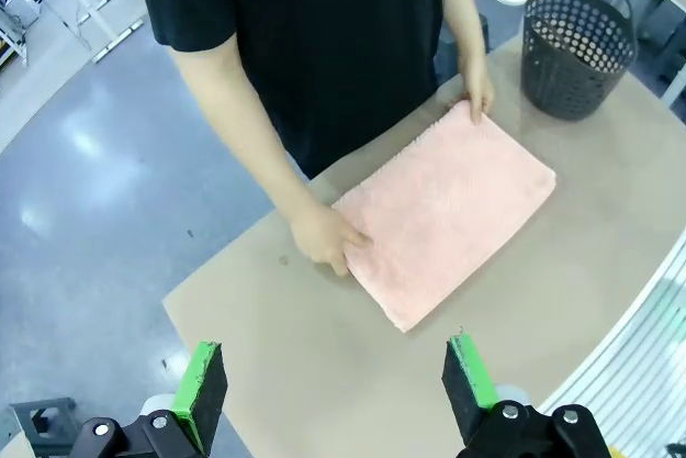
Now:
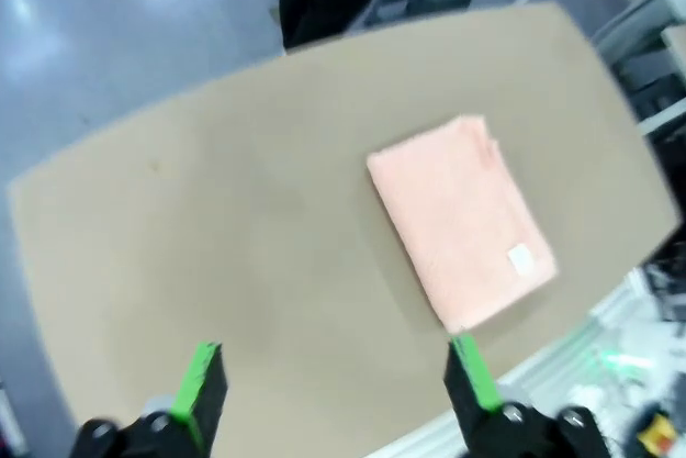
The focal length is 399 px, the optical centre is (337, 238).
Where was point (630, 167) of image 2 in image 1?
[658, 137]
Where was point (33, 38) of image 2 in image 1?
[117, 173]
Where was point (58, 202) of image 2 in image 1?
[213, 304]
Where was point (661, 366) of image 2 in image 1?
out of view
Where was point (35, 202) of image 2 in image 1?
[193, 308]
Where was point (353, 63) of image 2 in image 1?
[408, 137]
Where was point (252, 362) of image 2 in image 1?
[394, 385]
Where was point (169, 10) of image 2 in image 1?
hidden
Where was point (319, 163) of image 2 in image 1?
[406, 224]
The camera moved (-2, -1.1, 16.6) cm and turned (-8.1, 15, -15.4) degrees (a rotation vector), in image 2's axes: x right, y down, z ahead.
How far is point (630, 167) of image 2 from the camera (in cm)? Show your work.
Same point in image 1: (658, 137)
Lens distortion: too large to triangulate
Estimated depth ~ 66.9 cm
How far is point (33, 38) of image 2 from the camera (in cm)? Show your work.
Same point in image 1: (117, 173)
Lens distortion: too large to triangulate
Estimated depth ~ 142.0 cm
